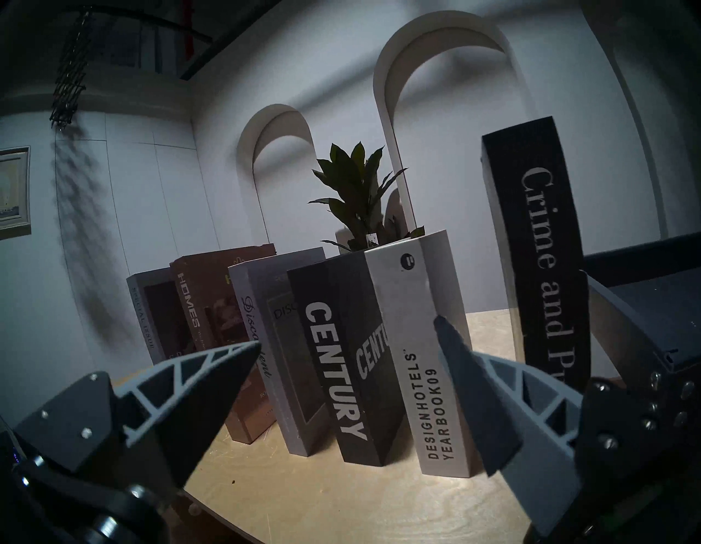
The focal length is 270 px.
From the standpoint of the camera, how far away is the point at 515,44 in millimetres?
1079

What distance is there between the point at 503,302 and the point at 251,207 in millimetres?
2026

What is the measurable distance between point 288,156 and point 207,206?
35.21 inches

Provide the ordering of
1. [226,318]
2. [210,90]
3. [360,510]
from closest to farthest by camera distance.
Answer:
[360,510] < [226,318] < [210,90]

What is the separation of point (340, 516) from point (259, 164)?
97.36 inches

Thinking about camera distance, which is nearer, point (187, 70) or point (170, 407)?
point (170, 407)

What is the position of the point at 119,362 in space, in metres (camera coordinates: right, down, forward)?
(-1.517, 0.592, 1.550)

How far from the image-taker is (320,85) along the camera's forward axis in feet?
5.405

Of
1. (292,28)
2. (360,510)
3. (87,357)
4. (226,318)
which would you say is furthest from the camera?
(292,28)

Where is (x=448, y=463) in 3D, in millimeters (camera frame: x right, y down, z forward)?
(91, 170, 218)

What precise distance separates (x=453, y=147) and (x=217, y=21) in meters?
4.083

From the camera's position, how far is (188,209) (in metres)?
2.155

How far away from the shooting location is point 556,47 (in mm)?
983

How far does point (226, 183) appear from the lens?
7.220ft

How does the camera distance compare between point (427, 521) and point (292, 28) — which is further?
point (292, 28)

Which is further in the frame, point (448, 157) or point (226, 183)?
point (226, 183)

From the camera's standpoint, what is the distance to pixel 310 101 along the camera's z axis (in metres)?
1.704

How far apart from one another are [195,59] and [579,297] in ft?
10.498

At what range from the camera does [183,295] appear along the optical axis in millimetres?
342

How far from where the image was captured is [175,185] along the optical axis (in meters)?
2.083

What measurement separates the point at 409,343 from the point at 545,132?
6.64 inches

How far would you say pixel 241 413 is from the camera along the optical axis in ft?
1.144

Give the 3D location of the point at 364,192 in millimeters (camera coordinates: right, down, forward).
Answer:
(98, -446, 1445)
